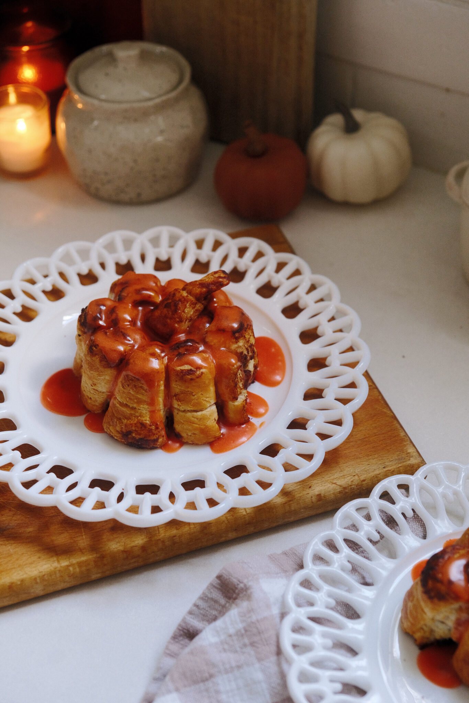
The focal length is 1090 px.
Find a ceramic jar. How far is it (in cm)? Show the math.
Location: (131, 122)
Edge pixels: (120, 41), (143, 202)
Size in the image = √((143 - 120)² + (202 - 41)²) = 163 px
Real size ≈ 13.4 cm
Depth = focal length · real size / size in the image = 1090 · 13.4 / 163 = 89.6 cm
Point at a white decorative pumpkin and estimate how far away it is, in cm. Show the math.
Location: (358, 155)
Edge pixels: (308, 159), (411, 152)
Size in the image = √((411 - 308)² + (159 - 152)²) = 103 px
Real size ≈ 8.5 cm
Depth = focal length · real size / size in the image = 1090 · 8.5 / 103 = 90.0 cm
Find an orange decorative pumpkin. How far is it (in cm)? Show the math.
Location: (261, 176)
Edge pixels: (216, 189), (306, 162)
Size in the image = √((306 - 216)² + (189 - 162)²) = 94 px
Real size ≈ 7.8 cm
Depth = focal length · real size / size in the image = 1090 · 7.8 / 94 = 90.4 cm
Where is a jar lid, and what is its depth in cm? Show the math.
Location: (130, 72)
Edge pixels: (77, 77), (179, 68)
Size in the image = √((179 - 77)² + (77 - 68)²) = 102 px
Real size ≈ 8.5 cm
Depth = focal length · real size / size in the image = 1090 · 8.5 / 102 = 90.8 cm
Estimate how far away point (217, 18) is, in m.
0.921
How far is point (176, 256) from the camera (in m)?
0.818
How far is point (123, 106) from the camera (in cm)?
87.6
